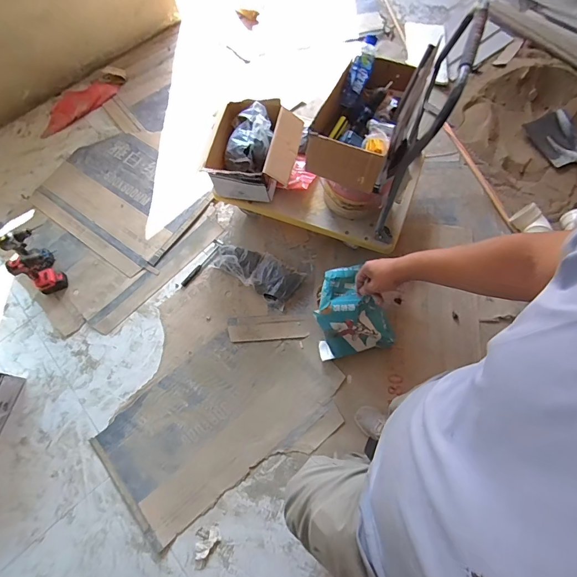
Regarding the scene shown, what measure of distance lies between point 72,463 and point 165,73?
2003 mm

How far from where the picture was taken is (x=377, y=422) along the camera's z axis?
1.364 m

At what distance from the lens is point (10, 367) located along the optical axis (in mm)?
1543

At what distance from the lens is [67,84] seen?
2.030 metres

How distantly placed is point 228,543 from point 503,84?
2.430 m

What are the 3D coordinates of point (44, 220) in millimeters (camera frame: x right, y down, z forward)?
(-1170, -328, 1749)

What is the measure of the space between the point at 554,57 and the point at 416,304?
1563 mm

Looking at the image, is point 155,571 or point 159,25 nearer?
point 155,571

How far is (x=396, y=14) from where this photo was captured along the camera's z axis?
214.6cm

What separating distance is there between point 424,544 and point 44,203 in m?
2.136

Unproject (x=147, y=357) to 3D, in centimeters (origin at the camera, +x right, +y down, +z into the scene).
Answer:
(-59.8, 29.2, 154.2)

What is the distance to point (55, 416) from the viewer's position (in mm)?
1470

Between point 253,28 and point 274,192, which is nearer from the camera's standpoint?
point 274,192

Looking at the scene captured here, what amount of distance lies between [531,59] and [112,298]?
245.3cm

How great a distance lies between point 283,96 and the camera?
231.2cm

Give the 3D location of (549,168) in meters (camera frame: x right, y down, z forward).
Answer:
(1.245, -0.575, 1.741)

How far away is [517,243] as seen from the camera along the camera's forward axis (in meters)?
0.487

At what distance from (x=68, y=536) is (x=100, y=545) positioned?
12.6 centimetres

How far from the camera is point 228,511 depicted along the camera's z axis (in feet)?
4.329

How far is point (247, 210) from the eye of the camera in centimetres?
162.3

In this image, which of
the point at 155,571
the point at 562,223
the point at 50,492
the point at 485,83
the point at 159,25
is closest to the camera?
the point at 155,571

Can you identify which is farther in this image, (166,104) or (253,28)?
(253,28)

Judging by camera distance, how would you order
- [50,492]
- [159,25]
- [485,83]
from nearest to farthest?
[50,492], [485,83], [159,25]
